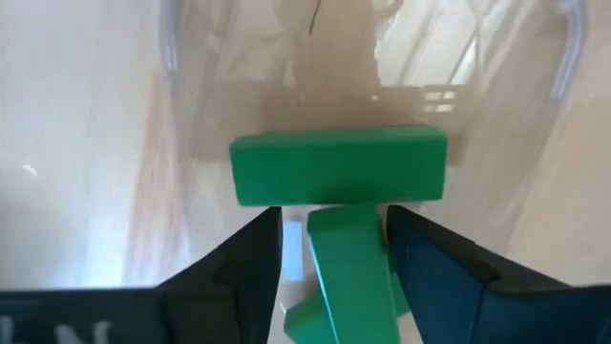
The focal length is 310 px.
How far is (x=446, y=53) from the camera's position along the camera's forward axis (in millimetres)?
102

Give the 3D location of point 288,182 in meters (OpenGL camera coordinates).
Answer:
(-0.005, -0.005, -0.100)

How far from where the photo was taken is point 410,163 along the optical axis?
0.311 feet

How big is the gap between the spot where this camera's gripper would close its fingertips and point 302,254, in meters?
0.03

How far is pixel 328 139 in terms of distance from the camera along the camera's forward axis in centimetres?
9.9

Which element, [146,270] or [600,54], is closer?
[600,54]

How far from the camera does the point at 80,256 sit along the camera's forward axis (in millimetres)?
144

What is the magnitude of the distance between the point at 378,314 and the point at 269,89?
3.40 inches

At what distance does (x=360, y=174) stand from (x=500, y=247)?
75 millimetres

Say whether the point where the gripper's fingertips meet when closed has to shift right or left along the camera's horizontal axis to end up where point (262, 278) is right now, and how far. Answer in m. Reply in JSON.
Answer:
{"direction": "left", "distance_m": 0.022}

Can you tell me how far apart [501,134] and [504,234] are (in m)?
0.04

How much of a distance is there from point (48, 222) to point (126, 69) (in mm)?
84

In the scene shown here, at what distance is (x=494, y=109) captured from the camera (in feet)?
0.35

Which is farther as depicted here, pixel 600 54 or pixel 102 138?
pixel 102 138

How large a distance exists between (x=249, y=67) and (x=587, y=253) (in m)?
0.15

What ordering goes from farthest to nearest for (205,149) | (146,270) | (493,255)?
(146,270)
(205,149)
(493,255)

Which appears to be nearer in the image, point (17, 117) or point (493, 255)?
point (493, 255)

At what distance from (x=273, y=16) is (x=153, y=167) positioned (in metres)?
0.07

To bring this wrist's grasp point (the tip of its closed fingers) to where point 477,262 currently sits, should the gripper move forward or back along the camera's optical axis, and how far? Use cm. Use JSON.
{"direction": "back", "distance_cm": 4.3}

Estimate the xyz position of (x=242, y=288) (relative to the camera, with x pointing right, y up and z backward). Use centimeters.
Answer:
(-1.4, -2.6, -6.8)

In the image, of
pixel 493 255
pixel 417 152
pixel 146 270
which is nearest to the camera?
pixel 493 255

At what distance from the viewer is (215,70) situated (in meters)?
0.11

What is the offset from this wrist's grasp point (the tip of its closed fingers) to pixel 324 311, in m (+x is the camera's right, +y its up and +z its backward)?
(-0.003, -0.038, -0.014)

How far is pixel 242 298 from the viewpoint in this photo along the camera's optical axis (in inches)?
2.70

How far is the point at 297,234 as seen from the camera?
12.6 centimetres

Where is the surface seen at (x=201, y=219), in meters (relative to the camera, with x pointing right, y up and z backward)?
(-0.044, -0.021, -0.131)

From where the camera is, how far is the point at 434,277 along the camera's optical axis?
7.5 cm
